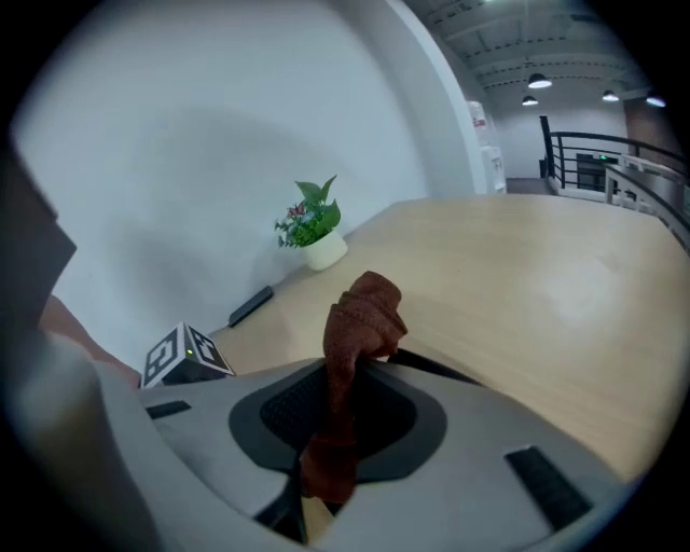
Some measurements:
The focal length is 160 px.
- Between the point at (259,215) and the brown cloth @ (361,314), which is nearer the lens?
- the brown cloth @ (361,314)
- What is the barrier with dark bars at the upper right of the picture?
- It's a black railing.
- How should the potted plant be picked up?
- Hold it by the pot and keep it upright, so the leaves aren't crushed.
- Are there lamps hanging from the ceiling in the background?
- Yes, several lamps hang from the ceiling in the background.
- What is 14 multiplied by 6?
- 14 multiplied by 6 is 84.
